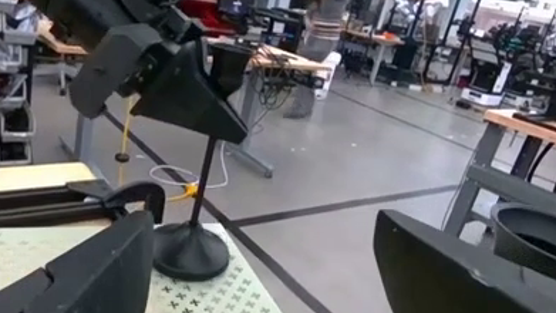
### Determine whether the surface at (x=118, y=167) is positioned at a distance of less than 6ft from the camera.
No.

### depth of the surface at (x=270, y=181)
10.0ft.

### Is the camera more than 15ft away from the surface at (x=162, y=174)?
No.

### Between the surface at (x=236, y=148) and the surface at (x=16, y=251), what's the distance?
9.7ft.

### nearer the camera? the surface at (x=16, y=251) or the surface at (x=236, y=148)
The surface at (x=16, y=251).

